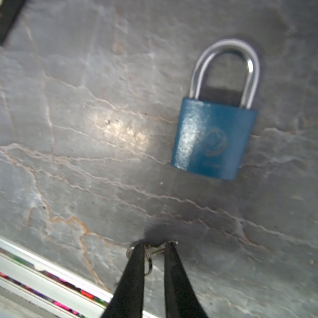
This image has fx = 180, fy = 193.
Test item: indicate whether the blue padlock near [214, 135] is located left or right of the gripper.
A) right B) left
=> A) right
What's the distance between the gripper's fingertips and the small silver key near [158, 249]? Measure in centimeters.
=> 0.6 centimeters
